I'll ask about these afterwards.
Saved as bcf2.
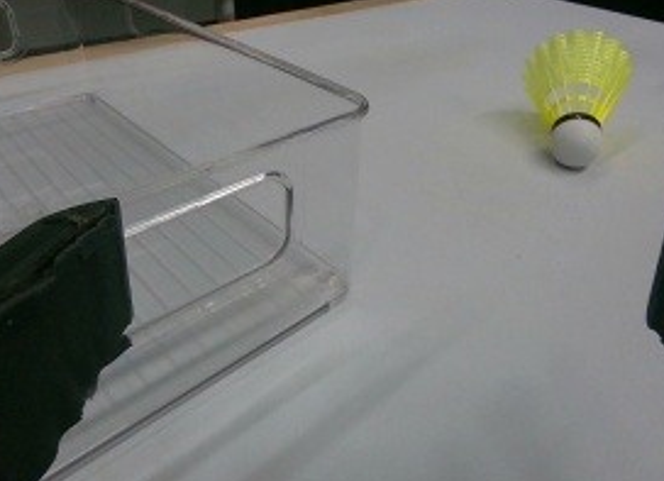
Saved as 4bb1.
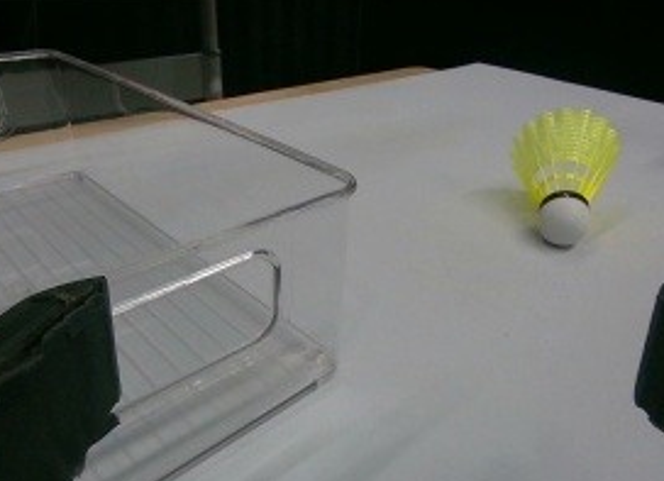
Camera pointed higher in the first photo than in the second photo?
no
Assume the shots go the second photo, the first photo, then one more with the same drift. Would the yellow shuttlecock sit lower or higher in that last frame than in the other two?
higher
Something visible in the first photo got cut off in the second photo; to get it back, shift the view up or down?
down
